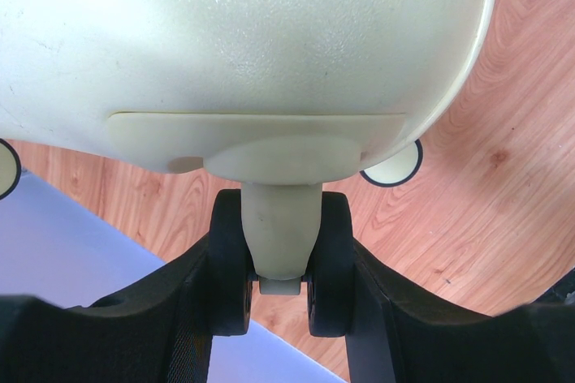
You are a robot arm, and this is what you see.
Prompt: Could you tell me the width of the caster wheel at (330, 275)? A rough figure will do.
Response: 14 millimeters

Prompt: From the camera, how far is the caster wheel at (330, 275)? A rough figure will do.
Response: 106 millimeters

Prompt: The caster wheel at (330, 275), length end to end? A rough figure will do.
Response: 47 millimeters

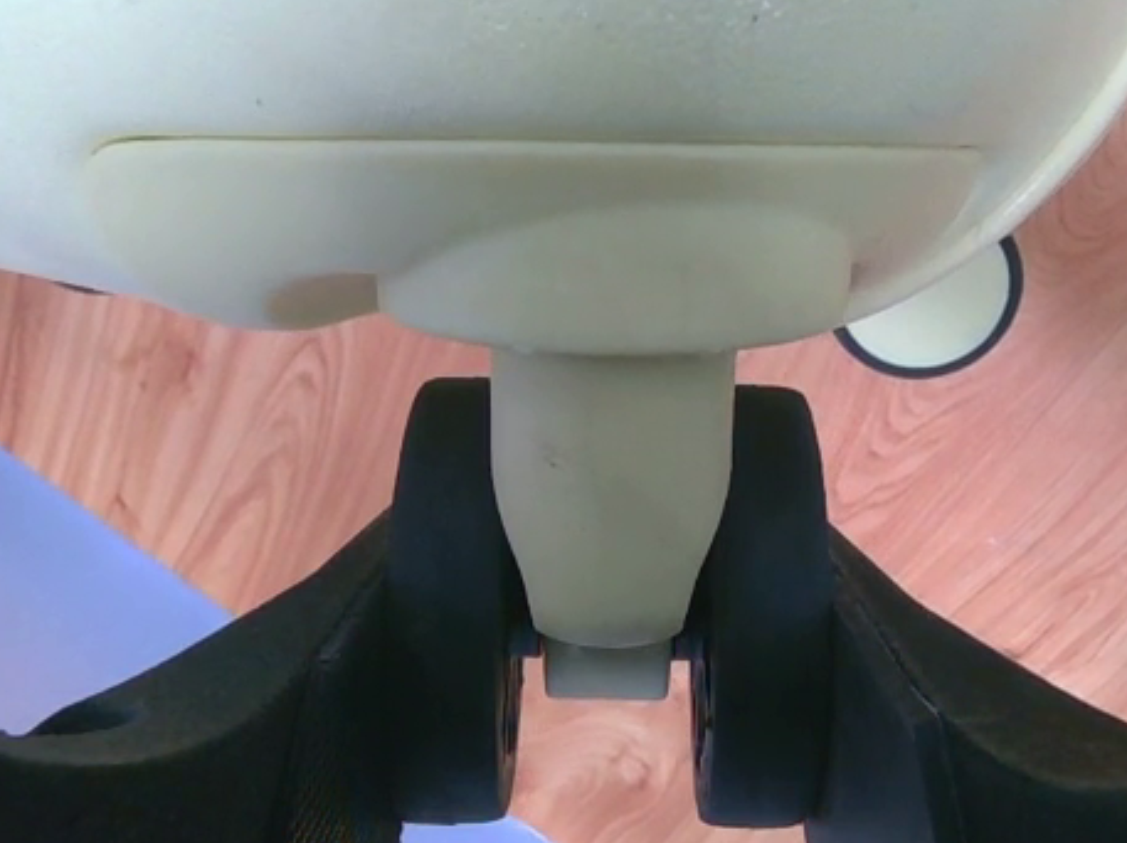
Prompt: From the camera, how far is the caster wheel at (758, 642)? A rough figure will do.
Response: 106 millimeters

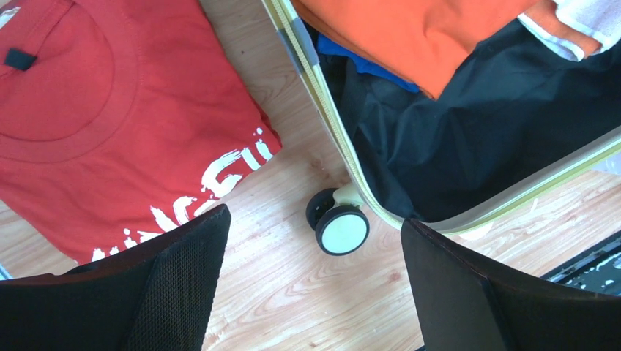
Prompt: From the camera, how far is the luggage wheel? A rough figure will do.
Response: 298 millimeters

